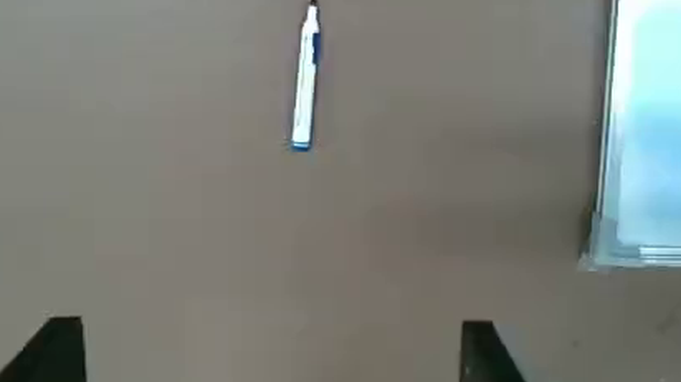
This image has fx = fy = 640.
Query: How far forward along the gripper's pointing direction does the white marker near <309, 33> sit relative to the gripper's fingertips?
Result: 43.3 cm.
Query: how far to strafe and how far to raise or lower to aim at the white marker near <309, 33>
Result: Right: 0.0 cm, up: 7.5 cm.
